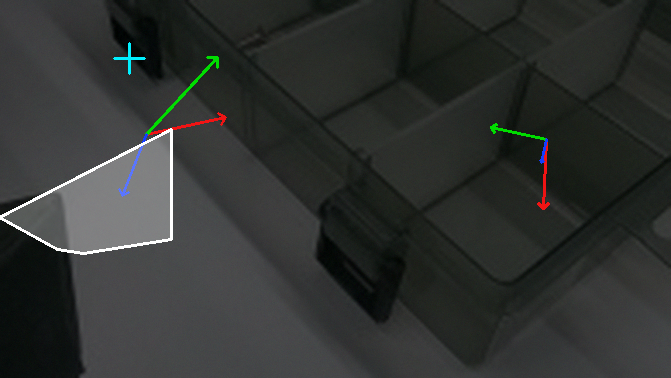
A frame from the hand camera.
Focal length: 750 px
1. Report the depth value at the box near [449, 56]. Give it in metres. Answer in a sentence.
Relative to the camera, the box near [449, 56] sits at a depth of 0.237 metres.
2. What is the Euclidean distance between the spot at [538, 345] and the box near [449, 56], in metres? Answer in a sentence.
The real-world distance between the spot at [538, 345] and the box near [449, 56] is approximately 0.094 metres.
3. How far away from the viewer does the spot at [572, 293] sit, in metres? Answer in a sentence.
Relative to the camera, the spot at [572, 293] sits at a depth of 0.209 metres.
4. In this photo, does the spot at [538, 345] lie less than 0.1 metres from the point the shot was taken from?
No.
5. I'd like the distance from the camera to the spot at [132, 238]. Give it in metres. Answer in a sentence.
The spot at [132, 238] is at a depth of 0.215 metres.
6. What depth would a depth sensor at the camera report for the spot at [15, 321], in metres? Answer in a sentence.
The distance between the camera and the spot at [15, 321] comes out to 0.080 metres.
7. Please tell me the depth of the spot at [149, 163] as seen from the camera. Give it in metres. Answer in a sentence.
The z-distance from the camera to the spot at [149, 163] is 0.234 metres.
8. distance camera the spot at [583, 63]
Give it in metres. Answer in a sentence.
The range from the camera to the spot at [583, 63] is 0.237 metres.
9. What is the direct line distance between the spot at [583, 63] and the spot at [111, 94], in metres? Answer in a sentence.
The direct distance between the spot at [583, 63] and the spot at [111, 94] works out to 0.156 metres.
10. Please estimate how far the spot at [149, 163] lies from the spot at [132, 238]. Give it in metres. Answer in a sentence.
The distance from the spot at [149, 163] to the spot at [132, 238] is 0.029 metres.
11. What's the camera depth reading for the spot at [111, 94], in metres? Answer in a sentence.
The spot at [111, 94] has a depth from the camera of 0.254 metres.
